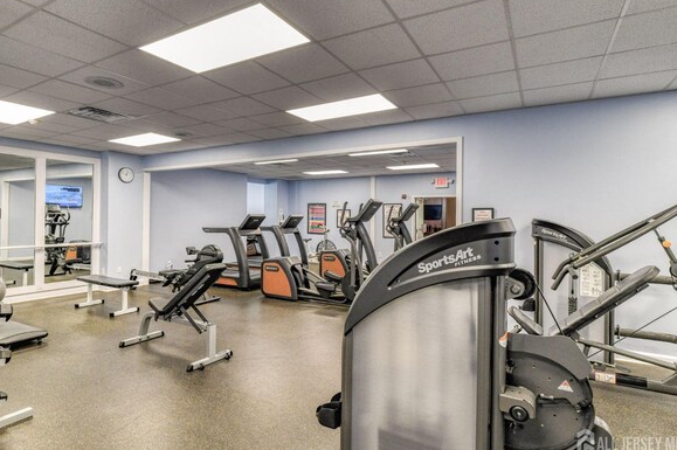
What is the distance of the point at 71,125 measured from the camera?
5056mm

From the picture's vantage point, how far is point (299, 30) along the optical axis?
2517mm

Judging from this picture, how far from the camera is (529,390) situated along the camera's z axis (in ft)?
4.42

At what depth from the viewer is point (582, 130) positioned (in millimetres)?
3960

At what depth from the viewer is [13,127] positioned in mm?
5173

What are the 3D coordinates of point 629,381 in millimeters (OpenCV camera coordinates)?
(2029, 1091, 2717)

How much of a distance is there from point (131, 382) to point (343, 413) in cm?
247

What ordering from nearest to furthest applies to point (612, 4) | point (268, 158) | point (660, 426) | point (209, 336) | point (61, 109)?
point (612, 4)
point (660, 426)
point (209, 336)
point (61, 109)
point (268, 158)

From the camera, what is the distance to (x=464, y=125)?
4561 mm

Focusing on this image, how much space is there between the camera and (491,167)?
4.39 m

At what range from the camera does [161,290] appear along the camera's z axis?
23.4 ft

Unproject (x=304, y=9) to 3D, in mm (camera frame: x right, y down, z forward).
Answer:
(-208, -1315, 2259)

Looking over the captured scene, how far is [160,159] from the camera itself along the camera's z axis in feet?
24.1

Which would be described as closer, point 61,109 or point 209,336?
point 209,336

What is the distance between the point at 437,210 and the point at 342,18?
20.5 feet

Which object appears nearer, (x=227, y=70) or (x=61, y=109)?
(x=227, y=70)

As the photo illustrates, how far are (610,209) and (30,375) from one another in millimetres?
5641

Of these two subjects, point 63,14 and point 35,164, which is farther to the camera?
point 35,164

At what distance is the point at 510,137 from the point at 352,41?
2474 mm

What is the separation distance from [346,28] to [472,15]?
2.62ft

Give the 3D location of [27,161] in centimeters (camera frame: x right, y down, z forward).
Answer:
(-669, -136, 784)

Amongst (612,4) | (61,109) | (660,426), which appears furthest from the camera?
(61,109)

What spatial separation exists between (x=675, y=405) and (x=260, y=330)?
387 cm
